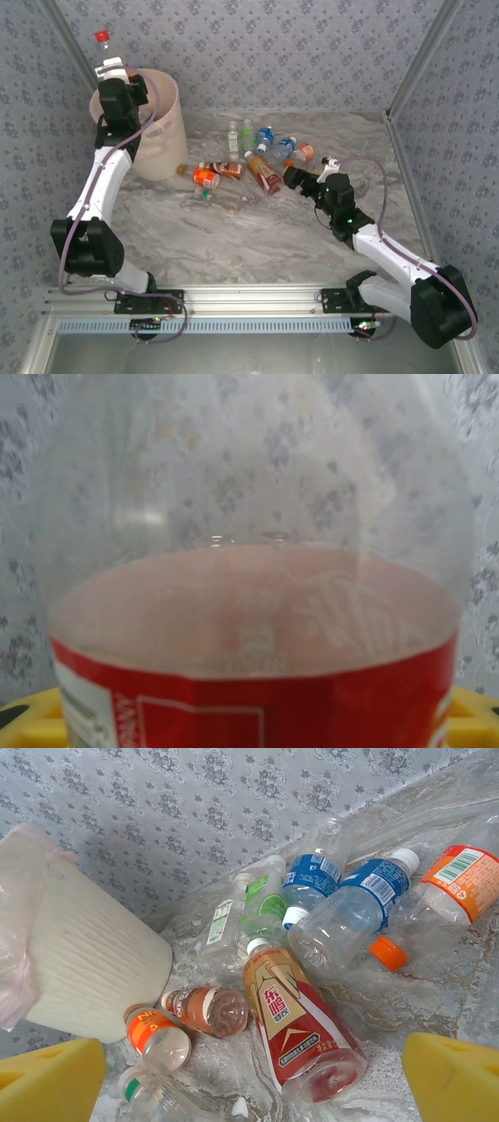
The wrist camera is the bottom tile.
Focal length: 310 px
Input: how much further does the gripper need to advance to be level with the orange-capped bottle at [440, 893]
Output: Approximately 0.158 m.
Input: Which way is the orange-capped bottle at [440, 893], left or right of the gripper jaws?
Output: right
